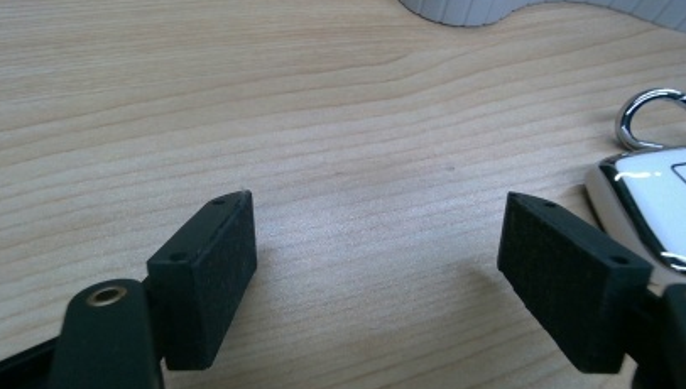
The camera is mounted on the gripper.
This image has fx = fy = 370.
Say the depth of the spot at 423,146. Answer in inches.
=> 5.1in
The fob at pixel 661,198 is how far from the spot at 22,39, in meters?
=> 0.227m
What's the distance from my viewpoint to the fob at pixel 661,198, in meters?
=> 0.103m
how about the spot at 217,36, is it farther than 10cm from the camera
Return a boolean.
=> true
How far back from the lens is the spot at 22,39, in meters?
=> 0.143m
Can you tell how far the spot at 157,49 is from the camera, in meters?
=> 0.145m
